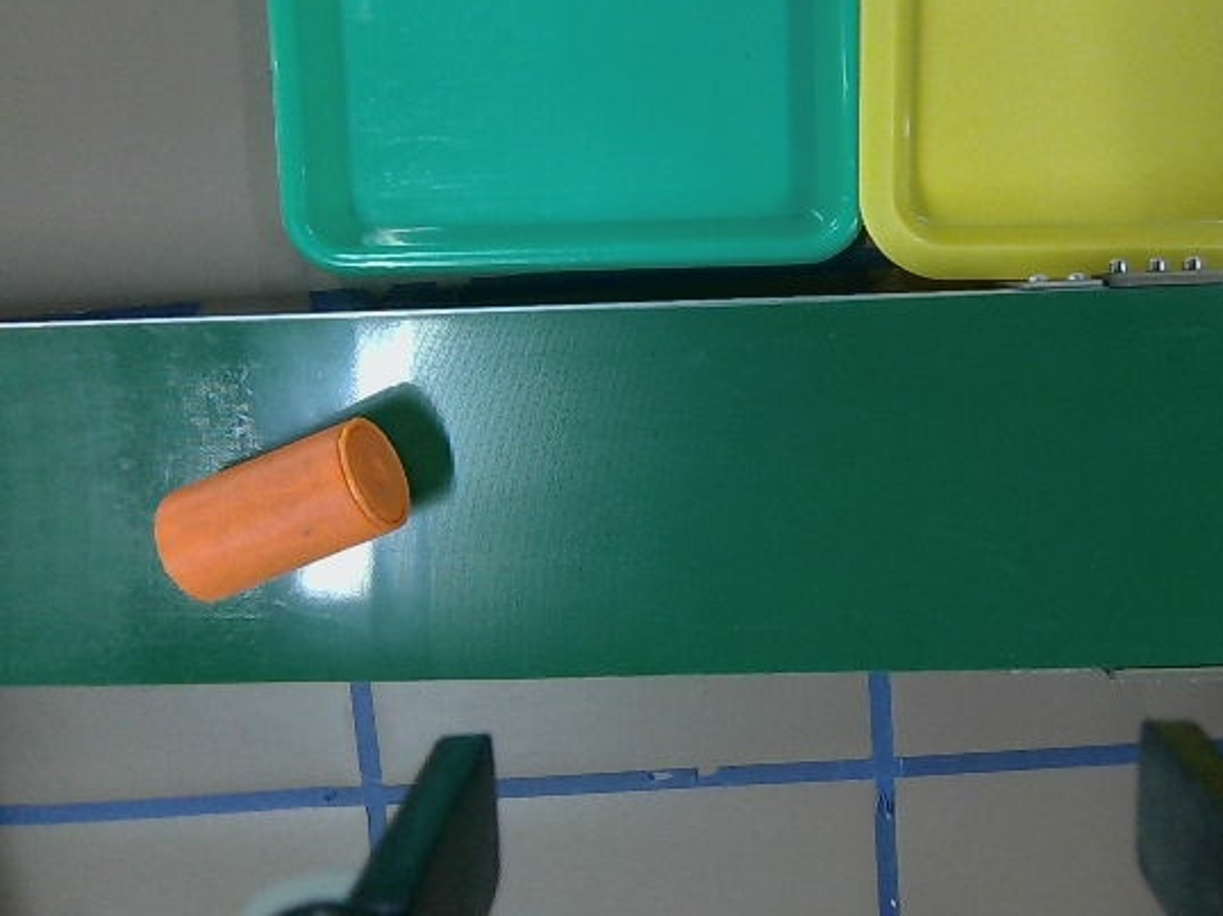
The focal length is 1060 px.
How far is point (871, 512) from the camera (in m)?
0.413
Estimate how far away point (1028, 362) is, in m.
0.403
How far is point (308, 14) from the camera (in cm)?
45.4
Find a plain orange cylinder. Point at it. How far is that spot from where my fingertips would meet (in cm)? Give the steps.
Where the fingertips would meet: pixel (809, 751), depth ≈ 16.0 cm
Plain orange cylinder: pixel (326, 494), depth ≈ 39.4 cm
Ahead = object depth − fingertip depth = 39.4 − 16.0 = 23.4 cm
Right of the fingertips ≈ -16.3 cm
Down from the fingertips ≈ -1.2 cm
Straight-line distance = √(ahead² + right² + down²) = √(23.4² + (-16.3)² + (-1.2)²) = 28.5 cm
